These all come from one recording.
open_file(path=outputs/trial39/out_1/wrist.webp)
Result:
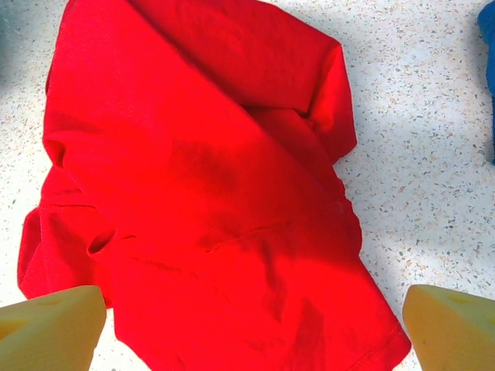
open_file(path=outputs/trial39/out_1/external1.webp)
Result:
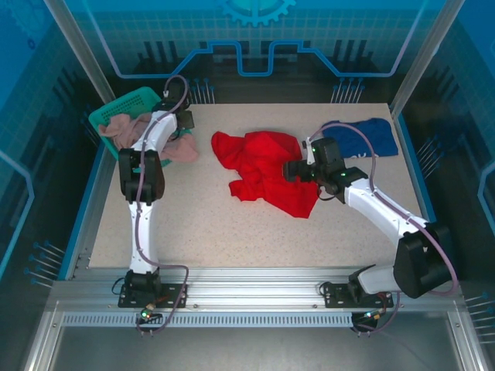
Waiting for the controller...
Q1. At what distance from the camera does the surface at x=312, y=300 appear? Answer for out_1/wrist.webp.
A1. Around 7.7 inches.

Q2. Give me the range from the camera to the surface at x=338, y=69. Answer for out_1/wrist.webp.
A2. Around 8.8 inches.

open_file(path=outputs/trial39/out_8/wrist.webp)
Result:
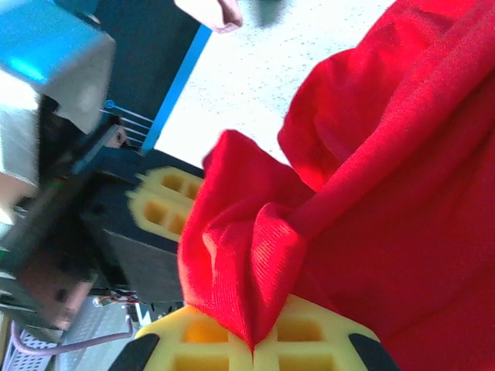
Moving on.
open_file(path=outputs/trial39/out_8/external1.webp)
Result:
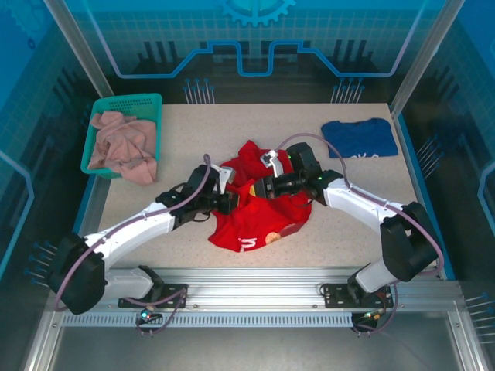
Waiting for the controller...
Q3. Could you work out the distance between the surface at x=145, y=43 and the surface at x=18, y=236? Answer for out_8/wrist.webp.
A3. Around 22.5 inches.

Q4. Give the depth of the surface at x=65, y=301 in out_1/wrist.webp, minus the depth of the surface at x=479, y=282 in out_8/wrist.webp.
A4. -2.8 inches.

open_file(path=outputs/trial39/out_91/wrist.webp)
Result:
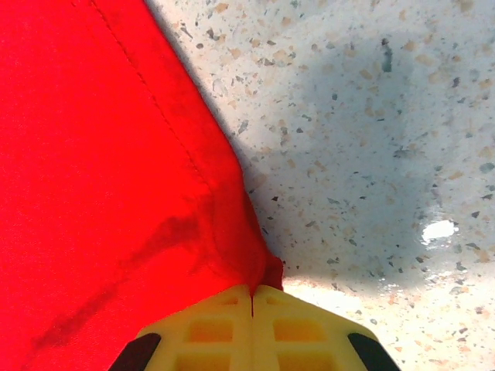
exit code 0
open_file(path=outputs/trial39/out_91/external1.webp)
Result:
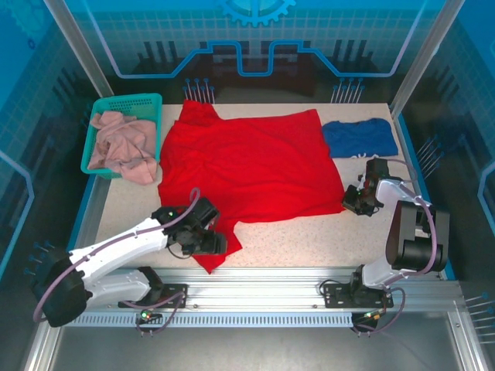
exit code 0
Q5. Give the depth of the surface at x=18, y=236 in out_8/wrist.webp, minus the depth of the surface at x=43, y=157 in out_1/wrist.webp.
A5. -8.2 inches.

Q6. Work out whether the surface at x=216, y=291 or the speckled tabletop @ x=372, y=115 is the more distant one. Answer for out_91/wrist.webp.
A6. The surface at x=216, y=291.

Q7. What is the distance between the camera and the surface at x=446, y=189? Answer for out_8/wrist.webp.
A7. Around 6.1 inches.

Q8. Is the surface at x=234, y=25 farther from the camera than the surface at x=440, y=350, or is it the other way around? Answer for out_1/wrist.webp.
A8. The surface at x=234, y=25.

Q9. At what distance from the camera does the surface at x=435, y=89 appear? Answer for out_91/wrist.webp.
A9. Around 2.9 inches.

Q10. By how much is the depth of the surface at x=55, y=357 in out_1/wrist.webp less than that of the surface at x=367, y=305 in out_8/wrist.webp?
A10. 3.2 inches.

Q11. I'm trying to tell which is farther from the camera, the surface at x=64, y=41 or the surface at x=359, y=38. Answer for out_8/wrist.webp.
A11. The surface at x=359, y=38.

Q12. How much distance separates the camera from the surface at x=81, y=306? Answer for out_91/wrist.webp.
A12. Around 5.2 inches.

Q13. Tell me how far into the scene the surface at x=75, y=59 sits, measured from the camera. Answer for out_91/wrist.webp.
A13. Around 3.8 inches.

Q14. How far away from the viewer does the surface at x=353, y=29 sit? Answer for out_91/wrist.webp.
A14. Around 3.0 inches.

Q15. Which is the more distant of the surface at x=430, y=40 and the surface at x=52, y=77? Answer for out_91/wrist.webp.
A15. The surface at x=52, y=77.

